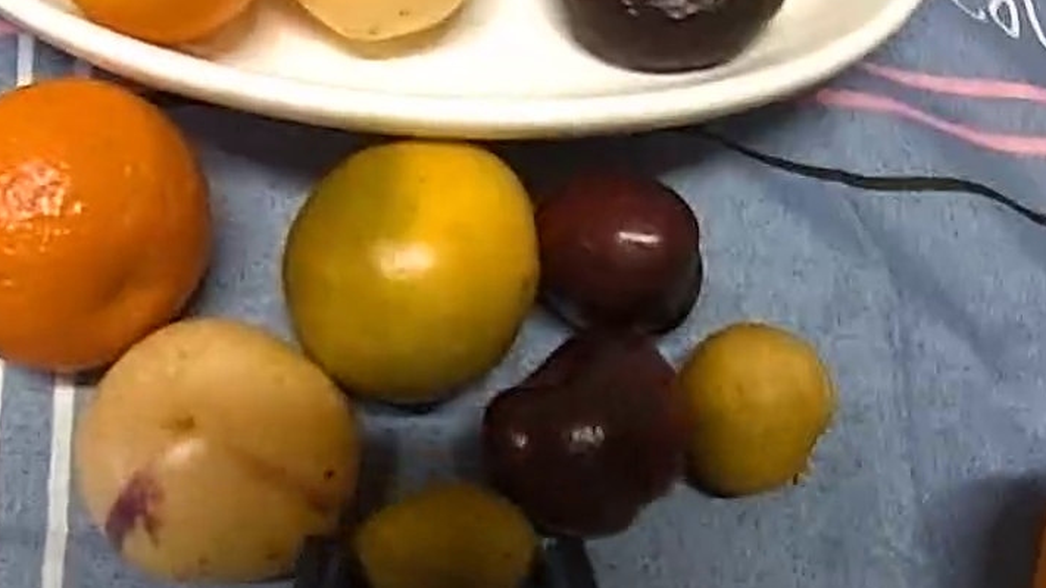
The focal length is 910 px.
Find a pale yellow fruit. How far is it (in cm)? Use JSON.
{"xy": [215, 454], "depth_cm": 11.5}
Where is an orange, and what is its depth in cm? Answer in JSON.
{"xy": [68, 203], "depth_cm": 11.5}
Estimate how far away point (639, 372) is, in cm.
13.4
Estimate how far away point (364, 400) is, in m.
0.147
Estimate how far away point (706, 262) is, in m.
0.162
